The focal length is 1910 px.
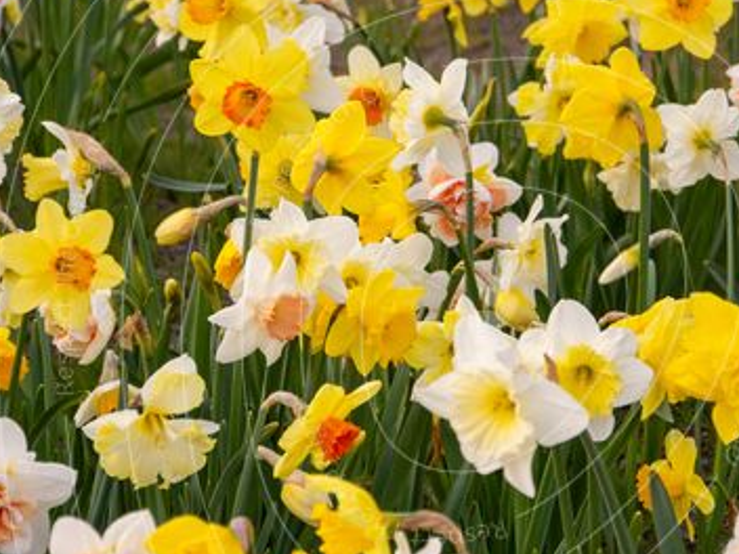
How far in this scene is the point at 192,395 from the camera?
2423mm

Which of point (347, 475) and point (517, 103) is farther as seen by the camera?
point (517, 103)

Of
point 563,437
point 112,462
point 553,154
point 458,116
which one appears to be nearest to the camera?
point 563,437

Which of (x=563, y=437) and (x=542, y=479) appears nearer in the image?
(x=563, y=437)

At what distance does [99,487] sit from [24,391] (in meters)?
0.42

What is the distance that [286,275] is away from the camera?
8.17 feet

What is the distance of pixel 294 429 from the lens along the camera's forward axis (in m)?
2.31

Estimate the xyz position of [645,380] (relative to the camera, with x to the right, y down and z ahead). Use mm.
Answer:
(314, 118, 2159)

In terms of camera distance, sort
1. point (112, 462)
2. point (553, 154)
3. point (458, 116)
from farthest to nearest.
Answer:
point (553, 154) > point (458, 116) > point (112, 462)

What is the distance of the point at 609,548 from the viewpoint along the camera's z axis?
2855 millimetres

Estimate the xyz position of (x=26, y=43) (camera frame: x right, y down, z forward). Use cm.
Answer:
(-79, -54, 452)

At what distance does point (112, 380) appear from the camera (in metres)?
2.63

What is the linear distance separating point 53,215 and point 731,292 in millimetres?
1143

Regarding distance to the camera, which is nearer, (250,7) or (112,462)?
(112,462)

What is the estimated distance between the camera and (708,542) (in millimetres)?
2729

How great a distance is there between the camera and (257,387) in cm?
288

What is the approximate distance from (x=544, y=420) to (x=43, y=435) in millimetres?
1013

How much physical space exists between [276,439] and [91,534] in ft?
2.59

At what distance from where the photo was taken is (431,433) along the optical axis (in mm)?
2812

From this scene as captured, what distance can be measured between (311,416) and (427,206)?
543 millimetres

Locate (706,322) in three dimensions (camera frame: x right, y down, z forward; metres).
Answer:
(0.39, 0.05, 2.18)

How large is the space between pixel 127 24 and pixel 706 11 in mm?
1633

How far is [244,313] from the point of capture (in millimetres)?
2517
